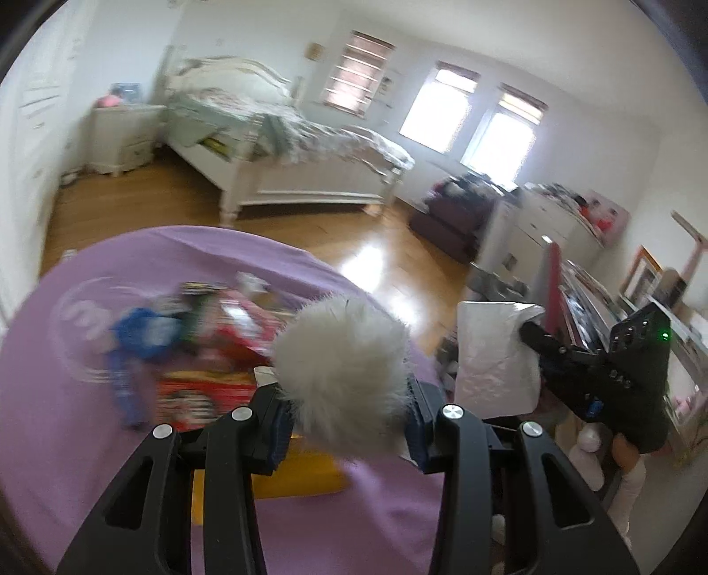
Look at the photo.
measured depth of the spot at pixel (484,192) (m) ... 2.41
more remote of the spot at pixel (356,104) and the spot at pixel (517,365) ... spot at pixel (356,104)
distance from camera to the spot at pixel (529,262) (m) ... 2.01
